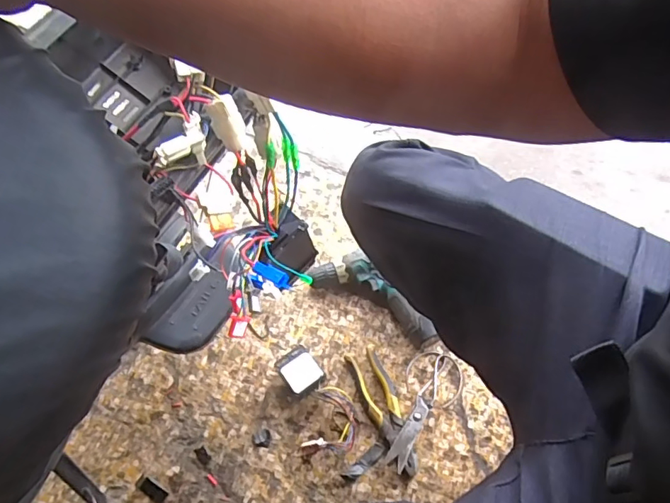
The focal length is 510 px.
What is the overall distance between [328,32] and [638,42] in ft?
0.389

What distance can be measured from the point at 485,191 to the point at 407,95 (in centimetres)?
29.0

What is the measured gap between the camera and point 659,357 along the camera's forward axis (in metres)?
0.288

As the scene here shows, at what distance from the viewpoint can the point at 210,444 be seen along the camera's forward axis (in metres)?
0.742

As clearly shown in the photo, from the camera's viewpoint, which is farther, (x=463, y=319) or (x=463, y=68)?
(x=463, y=319)

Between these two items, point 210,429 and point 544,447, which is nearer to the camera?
point 544,447

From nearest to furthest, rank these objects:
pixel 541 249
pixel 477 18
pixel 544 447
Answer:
1. pixel 477 18
2. pixel 544 447
3. pixel 541 249

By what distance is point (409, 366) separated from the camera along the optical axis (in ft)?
2.605

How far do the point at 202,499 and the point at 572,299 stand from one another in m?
0.567

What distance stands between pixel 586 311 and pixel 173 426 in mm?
603

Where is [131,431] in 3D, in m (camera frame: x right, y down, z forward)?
(-0.304, 0.269, 0.754)

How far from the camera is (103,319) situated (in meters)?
0.207

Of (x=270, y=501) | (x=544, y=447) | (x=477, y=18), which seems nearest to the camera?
(x=477, y=18)

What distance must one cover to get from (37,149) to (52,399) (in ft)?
0.318

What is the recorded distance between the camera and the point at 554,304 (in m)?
0.424

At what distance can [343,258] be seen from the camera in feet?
2.796

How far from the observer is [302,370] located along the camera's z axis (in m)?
0.758

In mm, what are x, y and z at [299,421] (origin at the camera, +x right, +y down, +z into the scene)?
(-52, 255, 757)

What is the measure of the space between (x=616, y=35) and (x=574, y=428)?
29.5 cm

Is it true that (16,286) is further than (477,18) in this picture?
No

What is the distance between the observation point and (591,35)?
199 mm

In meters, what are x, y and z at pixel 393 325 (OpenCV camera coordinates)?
(0.095, 0.121, 0.825)

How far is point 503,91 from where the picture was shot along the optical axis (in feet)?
0.726
